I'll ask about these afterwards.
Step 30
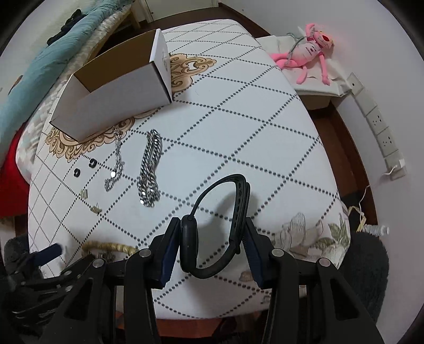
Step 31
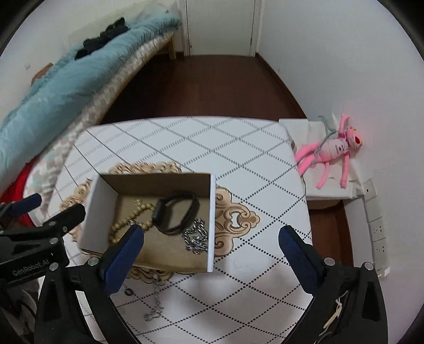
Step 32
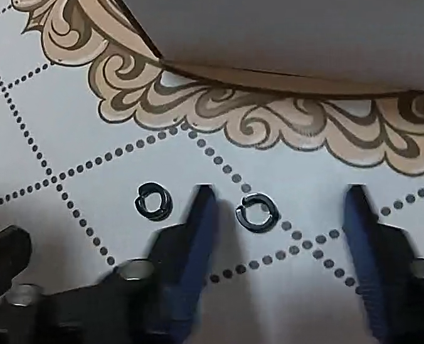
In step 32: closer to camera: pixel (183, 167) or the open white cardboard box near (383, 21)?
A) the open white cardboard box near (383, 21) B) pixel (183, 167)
A) the open white cardboard box near (383, 21)
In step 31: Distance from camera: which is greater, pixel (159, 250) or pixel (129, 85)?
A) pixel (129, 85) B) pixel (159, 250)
A) pixel (129, 85)
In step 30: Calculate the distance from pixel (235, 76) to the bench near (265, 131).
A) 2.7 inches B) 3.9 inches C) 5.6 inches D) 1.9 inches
B) 3.9 inches
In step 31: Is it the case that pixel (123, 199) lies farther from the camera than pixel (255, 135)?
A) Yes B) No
B) No
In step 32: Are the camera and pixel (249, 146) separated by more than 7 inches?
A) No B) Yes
A) No
